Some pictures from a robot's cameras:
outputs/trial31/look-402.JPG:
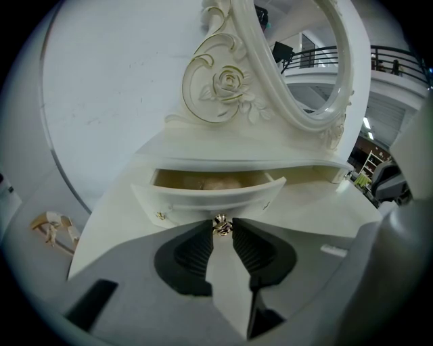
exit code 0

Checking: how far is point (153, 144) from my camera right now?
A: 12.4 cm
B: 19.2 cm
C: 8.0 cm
A
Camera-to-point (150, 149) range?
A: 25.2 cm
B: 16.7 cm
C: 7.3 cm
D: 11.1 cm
D
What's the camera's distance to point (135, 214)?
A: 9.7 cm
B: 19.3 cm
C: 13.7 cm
C
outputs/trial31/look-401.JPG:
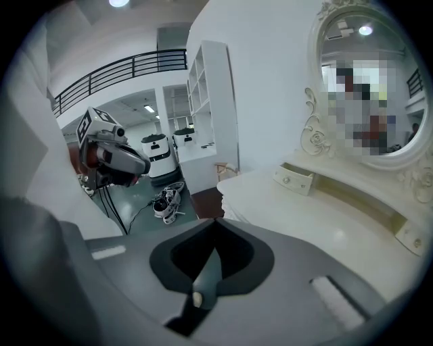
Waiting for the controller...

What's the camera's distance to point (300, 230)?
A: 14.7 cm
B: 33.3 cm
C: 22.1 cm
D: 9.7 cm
C
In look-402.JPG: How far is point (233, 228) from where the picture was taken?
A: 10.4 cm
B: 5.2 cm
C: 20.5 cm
A
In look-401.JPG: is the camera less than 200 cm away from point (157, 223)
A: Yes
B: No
A
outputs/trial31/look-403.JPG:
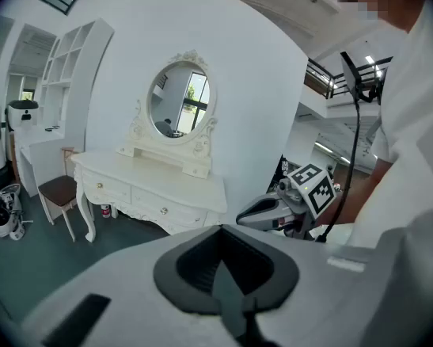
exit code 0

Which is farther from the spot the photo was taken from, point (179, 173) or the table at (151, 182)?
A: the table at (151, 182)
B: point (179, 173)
B
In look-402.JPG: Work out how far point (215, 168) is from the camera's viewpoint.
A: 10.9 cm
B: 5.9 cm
A
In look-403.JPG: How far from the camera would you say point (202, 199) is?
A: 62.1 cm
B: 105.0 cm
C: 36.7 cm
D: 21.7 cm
A
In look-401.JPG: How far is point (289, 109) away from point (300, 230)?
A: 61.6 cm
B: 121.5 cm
A
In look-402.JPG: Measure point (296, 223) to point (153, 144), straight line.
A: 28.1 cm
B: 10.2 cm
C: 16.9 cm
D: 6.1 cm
A
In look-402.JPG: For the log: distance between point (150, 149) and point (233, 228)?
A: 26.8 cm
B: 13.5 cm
B
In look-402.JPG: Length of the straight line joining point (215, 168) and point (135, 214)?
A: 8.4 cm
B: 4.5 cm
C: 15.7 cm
C
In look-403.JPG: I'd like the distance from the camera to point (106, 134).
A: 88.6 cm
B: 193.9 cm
A
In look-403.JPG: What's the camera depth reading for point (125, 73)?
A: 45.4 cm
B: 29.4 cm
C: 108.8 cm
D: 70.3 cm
D
